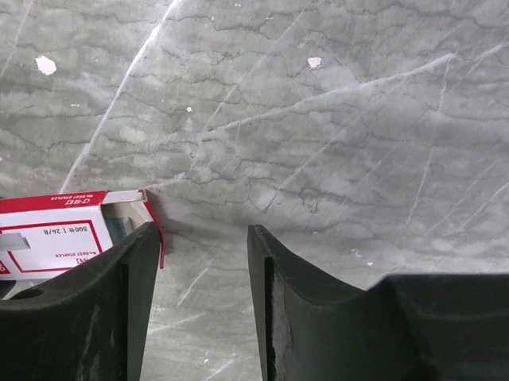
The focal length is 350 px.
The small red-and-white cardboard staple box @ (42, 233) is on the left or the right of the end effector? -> The small red-and-white cardboard staple box @ (42, 233)? left.
